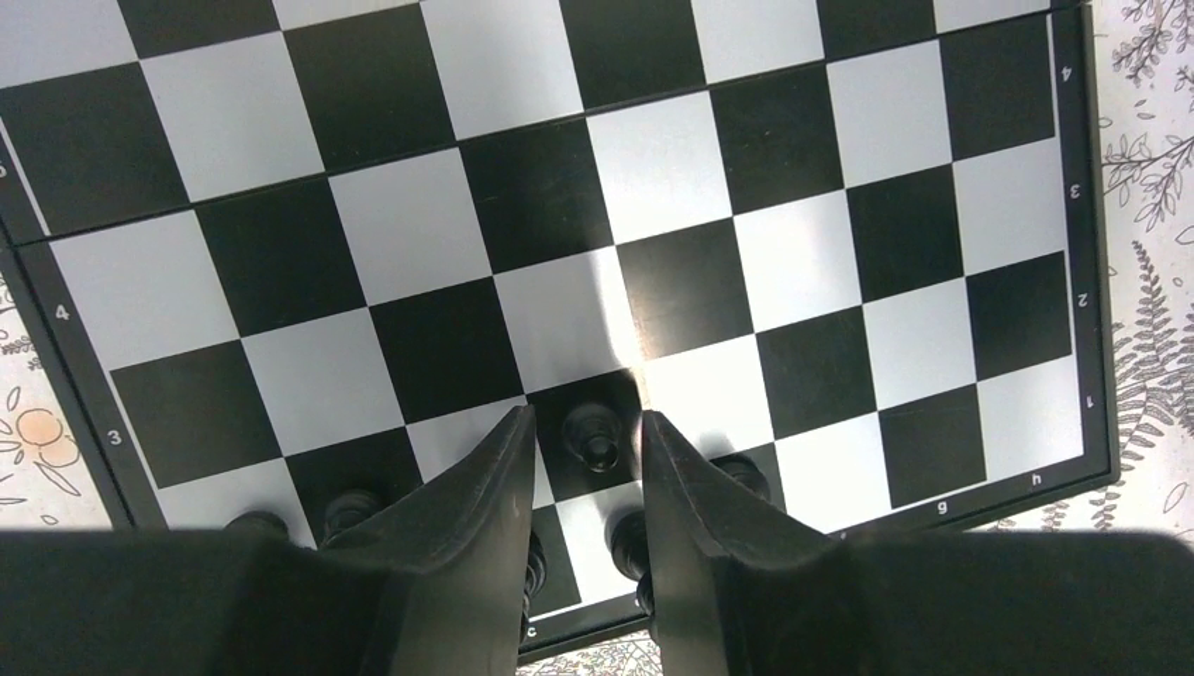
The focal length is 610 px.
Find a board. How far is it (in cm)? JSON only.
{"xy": [421, 211], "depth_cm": 14.7}
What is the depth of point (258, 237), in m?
0.14
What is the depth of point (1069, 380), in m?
0.18
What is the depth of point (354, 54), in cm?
13.9
